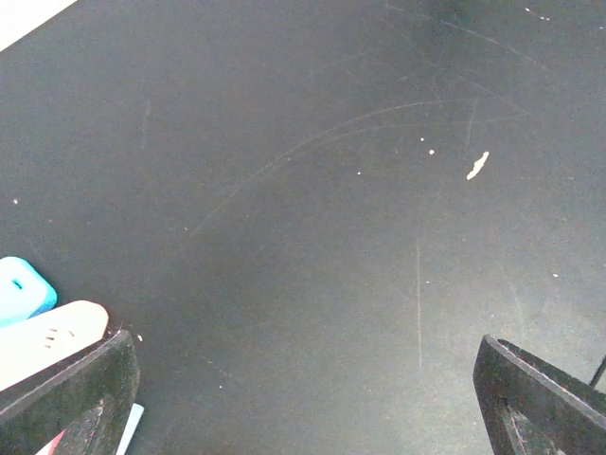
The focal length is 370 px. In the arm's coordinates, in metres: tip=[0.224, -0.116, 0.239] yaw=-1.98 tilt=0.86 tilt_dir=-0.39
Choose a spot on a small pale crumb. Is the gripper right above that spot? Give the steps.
Small pale crumb: pixel (478, 166)
Going straight down, the gripper lands at: (316, 381)
Error right in the image ~ 0.167 m
Error up in the image ~ 0.202 m
Image right, in the arm's axes = (cos(yaw), sin(yaw)) = (cos(-1.98), sin(-1.98)) = (-0.398, -0.917)
Image up, in the arm's axes = (-sin(yaw), cos(yaw)) = (0.917, -0.398)
Move = error right * image right + error up * image up = 0.167 * (-0.398, -0.917) + 0.202 * (0.917, -0.398) = (0.119, -0.234) m
Goal = tip + move = (0.224, -0.116) + (0.119, -0.234) = (0.343, -0.350) m
Length of the move = sqrt(0.119**2 + (-0.234)**2) = 0.263 m
Lined up (within 0.02 m)? 0.263 >= 0.02, so no
